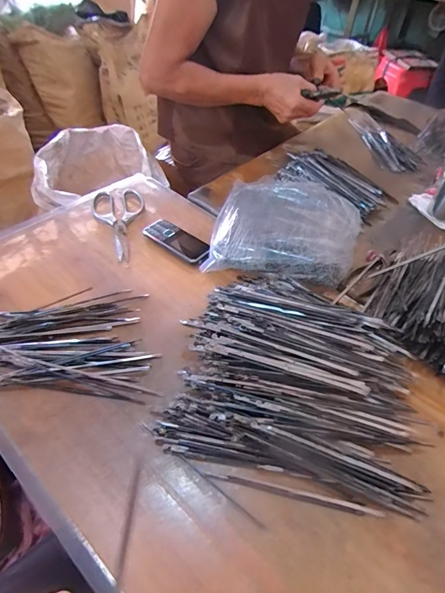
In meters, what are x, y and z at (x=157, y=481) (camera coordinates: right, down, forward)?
(-0.069, 0.195, 0.389)

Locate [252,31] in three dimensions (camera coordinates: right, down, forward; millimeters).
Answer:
(60, -526, 731)

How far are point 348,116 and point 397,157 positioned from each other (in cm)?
21.2

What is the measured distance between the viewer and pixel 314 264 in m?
0.561

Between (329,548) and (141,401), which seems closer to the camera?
(329,548)

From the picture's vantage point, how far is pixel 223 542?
36.0cm

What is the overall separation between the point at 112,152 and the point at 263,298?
79.2cm

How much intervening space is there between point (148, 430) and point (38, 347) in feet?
0.629

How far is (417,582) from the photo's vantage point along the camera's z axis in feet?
1.119

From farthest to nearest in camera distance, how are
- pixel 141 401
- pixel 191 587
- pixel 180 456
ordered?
1. pixel 141 401
2. pixel 180 456
3. pixel 191 587

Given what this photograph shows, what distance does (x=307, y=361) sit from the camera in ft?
1.418

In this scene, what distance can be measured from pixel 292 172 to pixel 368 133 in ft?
1.113

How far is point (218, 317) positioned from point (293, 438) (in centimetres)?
16.5

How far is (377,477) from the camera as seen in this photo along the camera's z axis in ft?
1.294

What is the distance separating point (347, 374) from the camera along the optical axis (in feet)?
1.406

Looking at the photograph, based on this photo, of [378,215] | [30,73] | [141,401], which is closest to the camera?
[141,401]

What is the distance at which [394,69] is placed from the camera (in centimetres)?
204.9

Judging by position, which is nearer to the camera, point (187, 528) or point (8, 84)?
point (187, 528)

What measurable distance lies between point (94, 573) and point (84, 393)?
186 millimetres

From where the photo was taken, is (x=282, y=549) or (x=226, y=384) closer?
(x=282, y=549)

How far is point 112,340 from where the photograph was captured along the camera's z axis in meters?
0.509

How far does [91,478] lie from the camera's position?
0.394 m

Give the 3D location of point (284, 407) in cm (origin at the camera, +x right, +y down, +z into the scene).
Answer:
(7.0, 12.5, 41.7)
